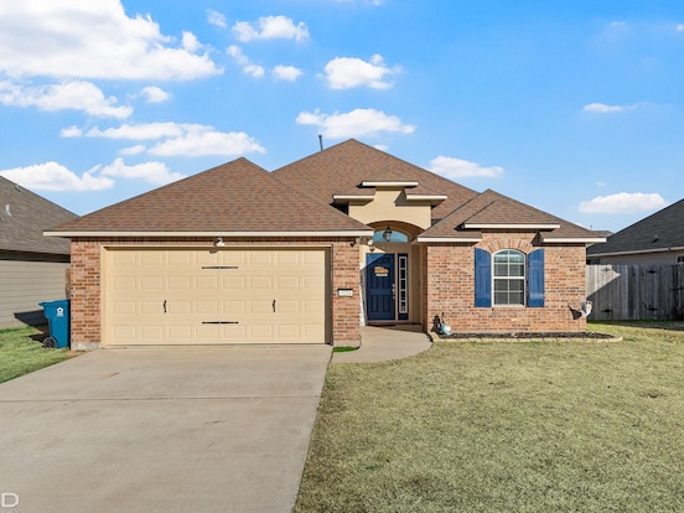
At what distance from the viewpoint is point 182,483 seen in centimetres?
452

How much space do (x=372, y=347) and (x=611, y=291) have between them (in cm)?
1136

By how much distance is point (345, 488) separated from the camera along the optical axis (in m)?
4.38

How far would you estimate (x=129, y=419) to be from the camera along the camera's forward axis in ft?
21.1

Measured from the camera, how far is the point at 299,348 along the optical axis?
454 inches

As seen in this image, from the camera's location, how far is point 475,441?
554 centimetres

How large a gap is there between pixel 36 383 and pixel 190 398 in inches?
121

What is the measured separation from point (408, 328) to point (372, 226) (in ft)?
11.5

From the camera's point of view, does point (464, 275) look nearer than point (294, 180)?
Yes

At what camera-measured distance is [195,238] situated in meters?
11.8

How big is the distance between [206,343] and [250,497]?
7.95 metres

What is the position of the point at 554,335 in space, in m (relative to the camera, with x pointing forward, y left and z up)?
(13.29, -5.58, -2.07)

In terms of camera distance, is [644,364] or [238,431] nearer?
[238,431]

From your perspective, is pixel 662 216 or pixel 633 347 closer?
pixel 633 347

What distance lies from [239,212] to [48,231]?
14.5 feet

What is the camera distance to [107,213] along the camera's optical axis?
11.9 metres

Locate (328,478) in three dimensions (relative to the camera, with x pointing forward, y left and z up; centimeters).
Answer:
(458, 12, -204)

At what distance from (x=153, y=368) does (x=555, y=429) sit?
713 centimetres

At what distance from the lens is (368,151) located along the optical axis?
1911 centimetres

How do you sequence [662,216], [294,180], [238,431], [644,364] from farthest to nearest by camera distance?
[662,216]
[294,180]
[644,364]
[238,431]

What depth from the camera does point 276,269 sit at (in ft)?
39.2

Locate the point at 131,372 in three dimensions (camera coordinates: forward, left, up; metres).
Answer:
(9.25, 3.92, -2.16)

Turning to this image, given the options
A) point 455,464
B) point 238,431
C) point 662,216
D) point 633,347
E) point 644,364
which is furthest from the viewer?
point 662,216
